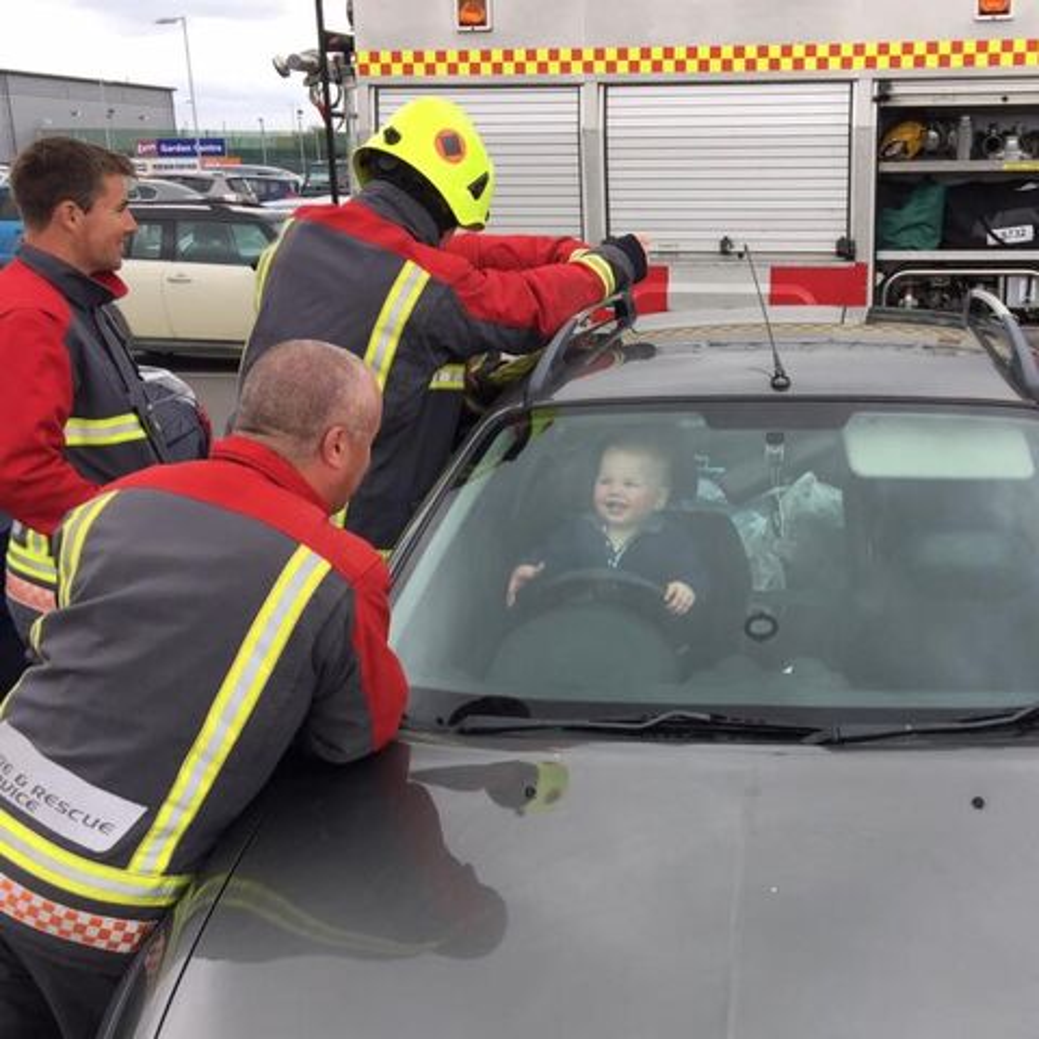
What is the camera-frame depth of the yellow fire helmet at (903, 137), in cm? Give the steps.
Edges: (881, 139), (926, 139)
Real size across the view: about 21.1 cm
Apparent size = 926 - 881 = 45 px
Focal length: about 1340 px
Distance = focal length * real size / apparent size = 1340 * 21.1 / 45 = 628.3 cm
